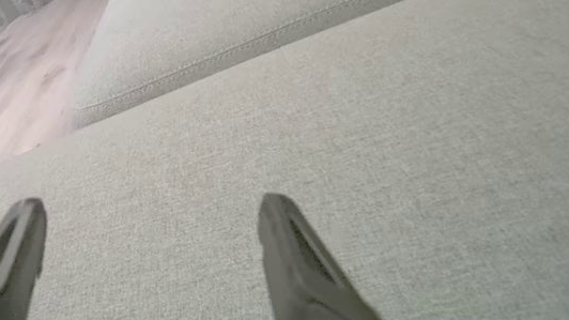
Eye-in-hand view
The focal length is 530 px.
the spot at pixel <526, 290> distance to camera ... 204 millimeters
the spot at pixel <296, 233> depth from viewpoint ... 97 millimeters
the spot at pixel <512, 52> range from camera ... 324 millimeters
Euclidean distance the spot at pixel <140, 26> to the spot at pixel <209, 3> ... 105 millimeters
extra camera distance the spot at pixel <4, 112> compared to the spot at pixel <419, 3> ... 1390 millimeters
